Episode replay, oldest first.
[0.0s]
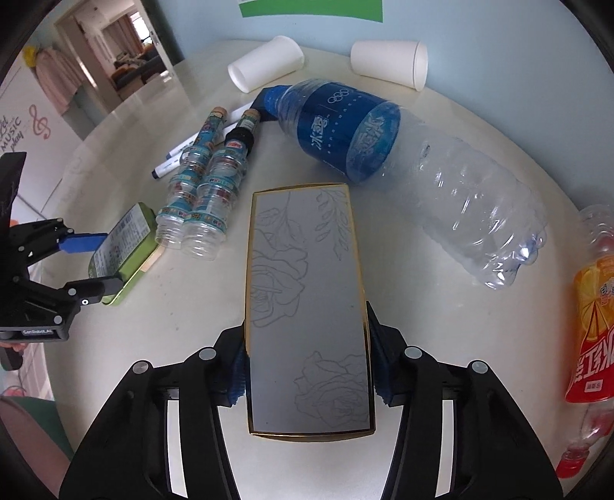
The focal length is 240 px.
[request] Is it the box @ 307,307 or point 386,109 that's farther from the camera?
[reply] Point 386,109
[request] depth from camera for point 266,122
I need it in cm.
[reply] Around 21.8 cm
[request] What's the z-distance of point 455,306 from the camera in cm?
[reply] Around 12.0 cm
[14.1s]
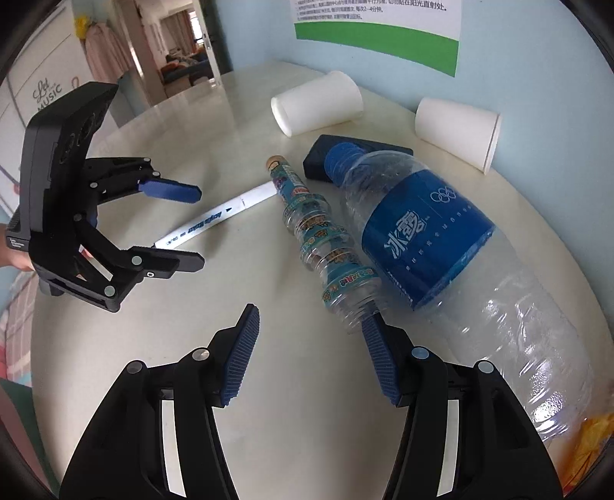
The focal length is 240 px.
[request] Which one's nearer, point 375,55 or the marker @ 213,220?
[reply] The marker @ 213,220
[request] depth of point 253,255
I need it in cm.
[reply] Around 16.3 cm
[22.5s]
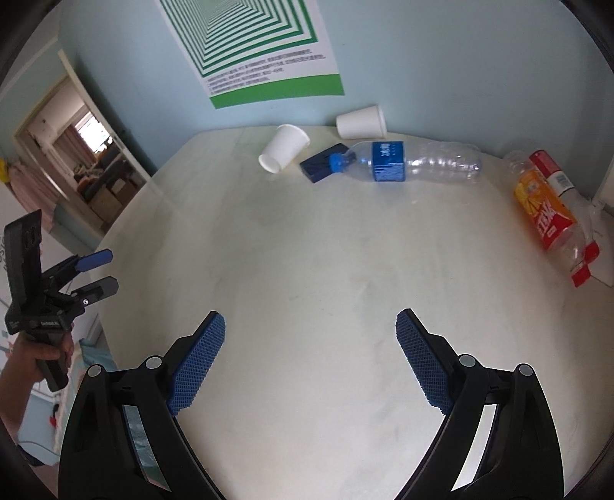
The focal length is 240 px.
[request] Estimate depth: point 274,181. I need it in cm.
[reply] Around 41.6 cm
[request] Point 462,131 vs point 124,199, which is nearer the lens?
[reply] Point 462,131
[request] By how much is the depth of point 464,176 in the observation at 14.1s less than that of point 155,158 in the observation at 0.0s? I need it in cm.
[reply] 5.2 cm
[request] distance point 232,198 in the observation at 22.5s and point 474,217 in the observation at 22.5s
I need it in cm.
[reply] Around 40.8 cm
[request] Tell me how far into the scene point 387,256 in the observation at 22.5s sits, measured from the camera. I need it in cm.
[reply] Around 26.8 cm
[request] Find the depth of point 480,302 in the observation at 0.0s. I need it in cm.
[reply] Around 11.7 cm
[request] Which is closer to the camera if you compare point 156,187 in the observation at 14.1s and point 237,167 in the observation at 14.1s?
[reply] Point 156,187 in the observation at 14.1s
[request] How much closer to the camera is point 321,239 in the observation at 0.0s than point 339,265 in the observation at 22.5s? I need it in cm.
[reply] 18.1 cm
